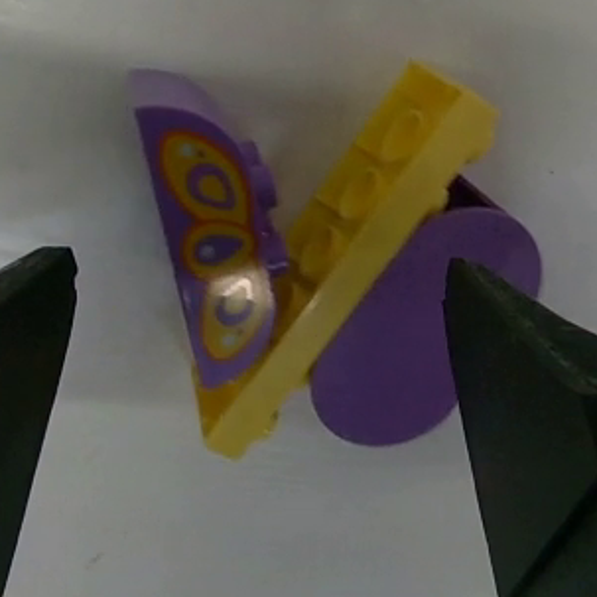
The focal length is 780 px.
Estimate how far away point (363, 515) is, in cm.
22.6
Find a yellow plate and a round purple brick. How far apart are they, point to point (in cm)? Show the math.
Yellow plate: pixel (373, 209), depth: about 15.8 cm
Round purple brick: pixel (414, 337), depth: about 17.0 cm
Offset across the image: about 3.0 cm
Depth offset = 17.0 - 15.8 = 1.2 cm
Total distance = sqrt(offset across the image^2 + depth offset^2) = sqrt(3.0^2 + 1.2^2) = 3.2 cm
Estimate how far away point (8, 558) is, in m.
0.120
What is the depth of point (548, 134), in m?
0.194
